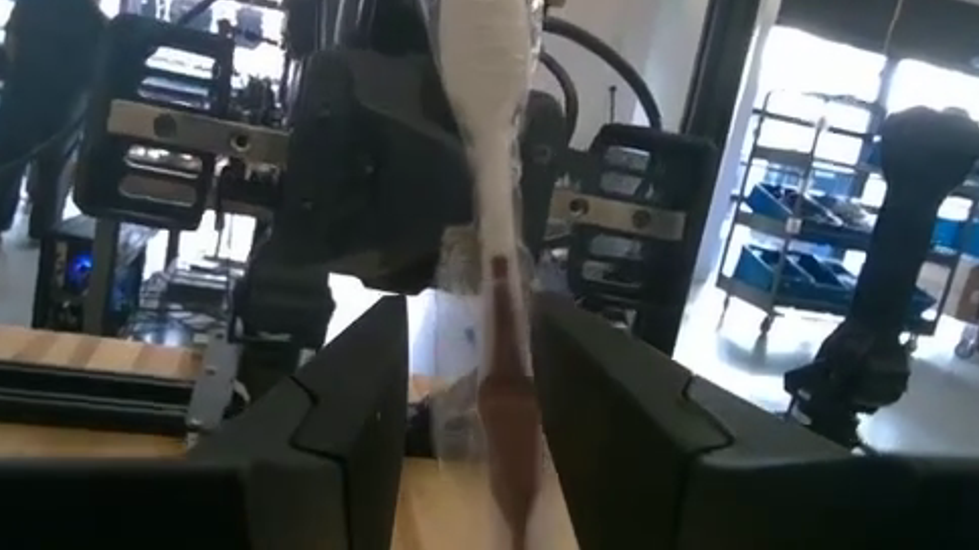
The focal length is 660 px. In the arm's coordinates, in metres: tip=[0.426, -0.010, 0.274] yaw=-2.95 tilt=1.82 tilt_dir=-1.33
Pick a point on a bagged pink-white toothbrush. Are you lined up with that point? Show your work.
Bagged pink-white toothbrush: at (486, 49)
Going straight down, the gripper lands at: (477, 310)
Gap right in the image ≈ -0.006 m
Gap up in the image ≈ 0.004 m
Image right, in the arm's axes = (cos(yaw), sin(yaw)) = (cos(-2.95), sin(-2.95)) = (-0.982, -0.190)
Image up, in the arm's axes = (-sin(yaw), cos(yaw)) = (0.190, -0.982)
Move = gap right · image right + gap up · image up = -0.006 · (-0.982, -0.190) + 0.004 · (0.190, -0.982) = (0.007, -0.003) m
Target = tip + move = (0.426, -0.010) + (0.007, -0.003) = (0.433, -0.013) m
Distance to move = √(0.007² + (-0.003)²) = 0.008 m
Lined up (within 0.02 m)? 0.008 < 0.02, so yes
